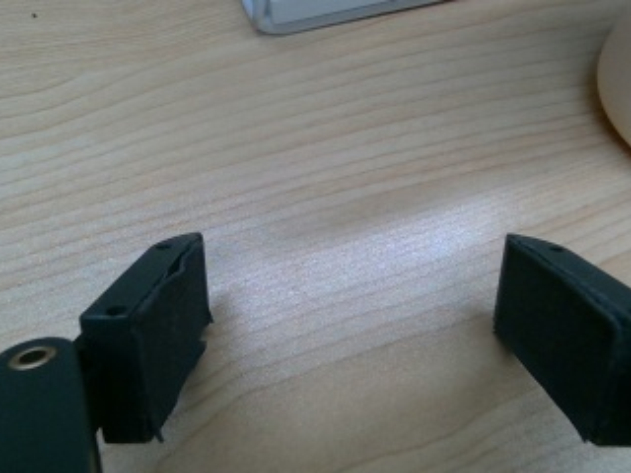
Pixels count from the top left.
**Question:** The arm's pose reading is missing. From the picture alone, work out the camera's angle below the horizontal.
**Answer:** Approx. 61°

